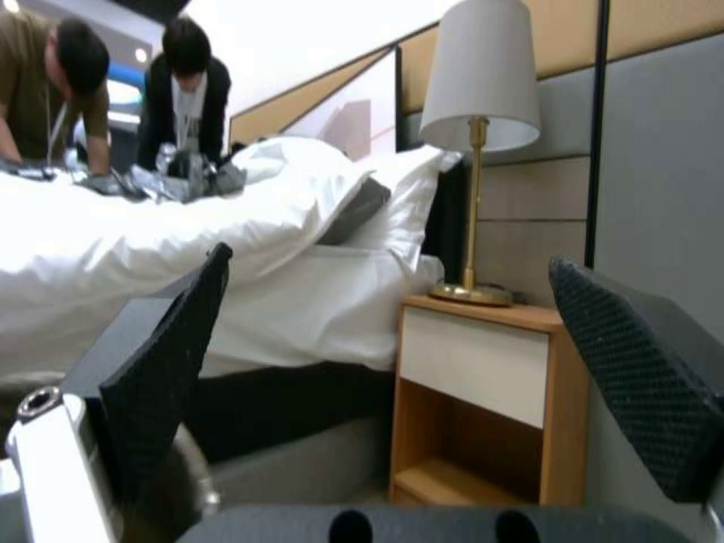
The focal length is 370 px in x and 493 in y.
Operator: Give me the depth of pixel (x=345, y=342).
Robot: 862mm.
Operator: Estimate the true distance between pixel (x=215, y=462) and pixel (x=496, y=79).
Robot: 863mm.
Operator: If I drew a straight line from pixel (x=345, y=342) to pixel (x=393, y=38), how long would it be?
Robot: 983mm.
Operator: How far into the scene is pixel (x=237, y=33), counting from the camera?
Robot: 2370mm.
Operator: In terms of distance from the camera, by what margin does pixel (x=393, y=38) exceed pixel (x=496, y=79)?
Robot: 556mm.
Operator: please estimate depth for pixel (x=64, y=314)
Robot: 484mm.
